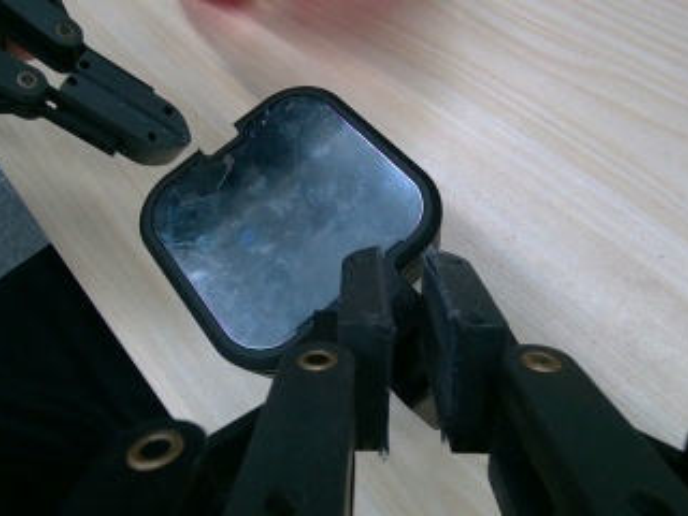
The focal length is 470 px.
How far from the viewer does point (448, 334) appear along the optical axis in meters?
0.08

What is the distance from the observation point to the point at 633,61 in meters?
0.23

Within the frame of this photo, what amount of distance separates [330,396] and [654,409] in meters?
0.17

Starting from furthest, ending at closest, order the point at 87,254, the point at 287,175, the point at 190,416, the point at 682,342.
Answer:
the point at 87,254 > the point at 190,416 > the point at 682,342 > the point at 287,175

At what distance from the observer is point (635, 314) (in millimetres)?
185

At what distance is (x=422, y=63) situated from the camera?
256 millimetres

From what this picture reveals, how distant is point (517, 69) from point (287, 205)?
173 mm

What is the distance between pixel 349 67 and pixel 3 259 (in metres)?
1.10

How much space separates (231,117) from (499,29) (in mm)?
158

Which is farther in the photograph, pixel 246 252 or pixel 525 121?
pixel 525 121

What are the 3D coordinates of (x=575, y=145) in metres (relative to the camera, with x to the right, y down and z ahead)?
(0.111, -0.054, 0.219)

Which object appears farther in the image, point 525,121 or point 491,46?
point 491,46

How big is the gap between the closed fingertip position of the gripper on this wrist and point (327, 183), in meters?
0.04

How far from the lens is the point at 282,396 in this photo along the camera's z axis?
63 mm

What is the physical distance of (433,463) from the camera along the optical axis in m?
0.18

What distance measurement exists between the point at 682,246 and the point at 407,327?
162mm

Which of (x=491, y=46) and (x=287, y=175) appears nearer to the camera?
(x=287, y=175)

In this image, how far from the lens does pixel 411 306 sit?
0.322 feet

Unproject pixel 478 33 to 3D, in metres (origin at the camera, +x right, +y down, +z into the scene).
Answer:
(0.075, -0.125, 0.257)

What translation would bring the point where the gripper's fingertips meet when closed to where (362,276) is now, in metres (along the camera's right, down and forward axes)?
(-0.010, -0.003, -0.021)

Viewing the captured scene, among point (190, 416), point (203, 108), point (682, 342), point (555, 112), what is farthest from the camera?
point (203, 108)

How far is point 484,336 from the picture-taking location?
0.242ft

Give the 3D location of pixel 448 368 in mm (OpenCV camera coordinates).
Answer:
(18, 19, 78)

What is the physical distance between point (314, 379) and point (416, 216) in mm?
57

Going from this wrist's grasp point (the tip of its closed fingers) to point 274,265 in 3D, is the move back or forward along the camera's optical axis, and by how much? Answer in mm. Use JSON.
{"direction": "forward", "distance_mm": 19}

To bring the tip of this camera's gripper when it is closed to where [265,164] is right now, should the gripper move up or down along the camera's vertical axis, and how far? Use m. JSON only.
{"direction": "up", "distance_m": 0.035}

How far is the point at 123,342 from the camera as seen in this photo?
226 mm
